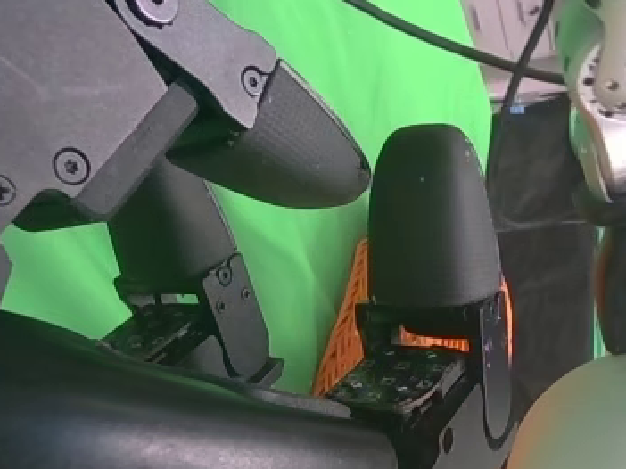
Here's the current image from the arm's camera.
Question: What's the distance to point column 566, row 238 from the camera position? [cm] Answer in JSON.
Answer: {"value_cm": 121.7}

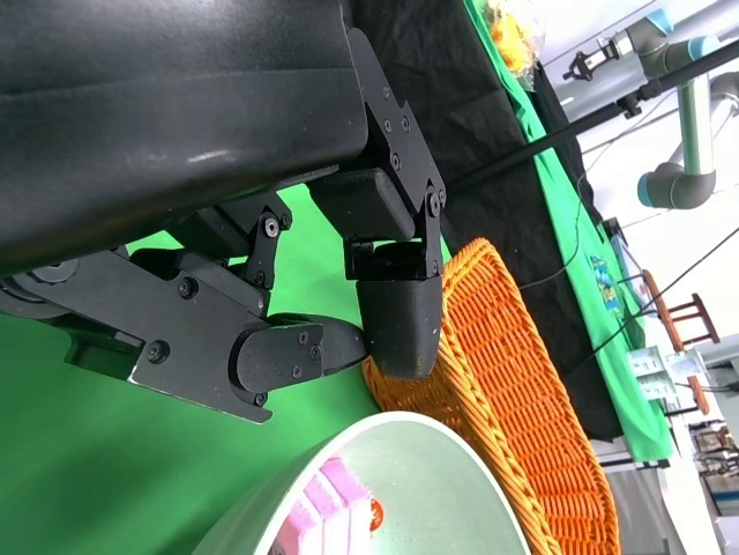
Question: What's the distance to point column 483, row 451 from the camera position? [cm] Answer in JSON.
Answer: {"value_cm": 27.2}

